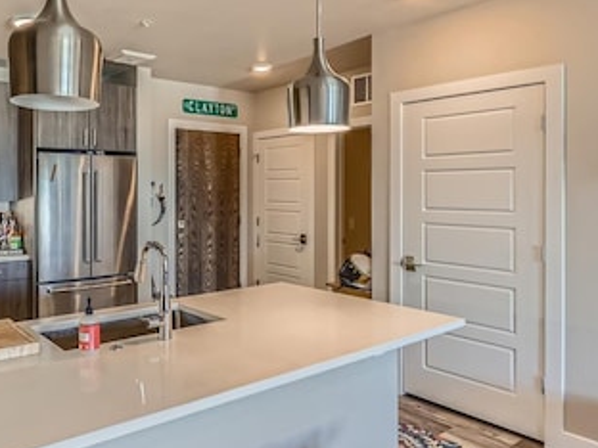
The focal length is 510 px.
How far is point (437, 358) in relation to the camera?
3.60 meters

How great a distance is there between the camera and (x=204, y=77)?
4.87 m

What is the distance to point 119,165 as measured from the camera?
4.19 meters

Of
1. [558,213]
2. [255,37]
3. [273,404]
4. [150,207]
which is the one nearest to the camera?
[273,404]

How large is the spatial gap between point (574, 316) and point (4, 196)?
4.01m

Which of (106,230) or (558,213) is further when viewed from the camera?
(106,230)

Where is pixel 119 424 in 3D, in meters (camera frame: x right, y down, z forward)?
(-0.43, 0.47, 1.17)

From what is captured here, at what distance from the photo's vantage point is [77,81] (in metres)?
1.19

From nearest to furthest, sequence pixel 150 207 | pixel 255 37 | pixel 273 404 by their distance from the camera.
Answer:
1. pixel 273 404
2. pixel 255 37
3. pixel 150 207

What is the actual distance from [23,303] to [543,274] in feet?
11.7

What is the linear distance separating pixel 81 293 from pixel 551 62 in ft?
11.7

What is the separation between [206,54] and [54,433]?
3.50 metres

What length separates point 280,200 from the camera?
17.8 ft

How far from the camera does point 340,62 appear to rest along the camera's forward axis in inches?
185

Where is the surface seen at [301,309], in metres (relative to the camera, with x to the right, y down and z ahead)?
(-0.01, 0.38, 2.39)

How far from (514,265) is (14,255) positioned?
3.52m

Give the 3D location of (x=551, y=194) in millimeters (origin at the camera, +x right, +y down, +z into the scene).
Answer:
(1277, -176, 3069)

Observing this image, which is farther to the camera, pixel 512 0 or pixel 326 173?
pixel 326 173

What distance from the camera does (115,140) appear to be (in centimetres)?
417

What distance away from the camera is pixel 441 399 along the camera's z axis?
142 inches

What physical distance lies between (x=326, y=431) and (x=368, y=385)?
0.30 m

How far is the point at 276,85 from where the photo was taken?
5.45m

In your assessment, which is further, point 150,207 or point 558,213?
point 150,207
